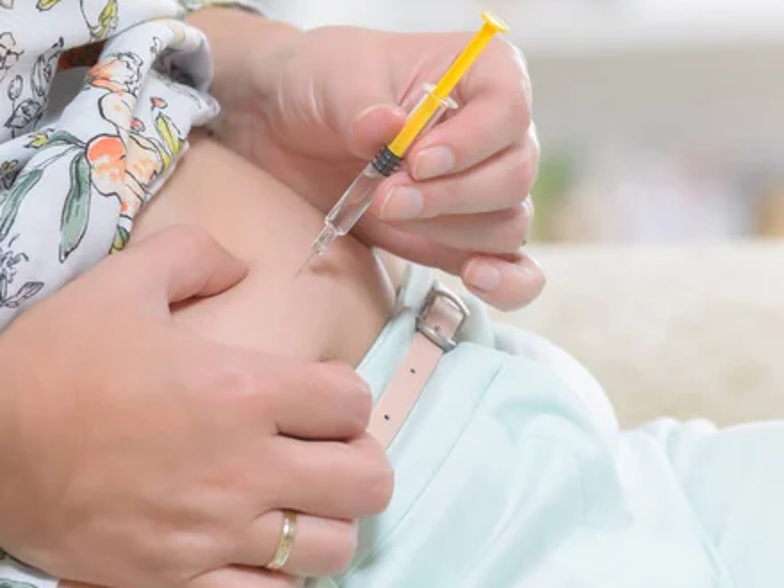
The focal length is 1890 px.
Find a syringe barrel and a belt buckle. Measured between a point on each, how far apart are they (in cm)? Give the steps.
Syringe barrel: at (376, 175), depth ≈ 61.0 cm
Belt buckle: at (437, 328), depth ≈ 64.0 cm
Offset in the image plane ≈ 5.5 cm
Depth offset = 64.0 - 61.0 = 3.0 cm
Total distance = √(offset in the image plane² + depth offset²) = √(5.5² + 3.0²) = 6.3 cm
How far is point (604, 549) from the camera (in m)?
0.611
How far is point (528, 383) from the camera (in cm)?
63.3
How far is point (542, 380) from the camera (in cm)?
63.6
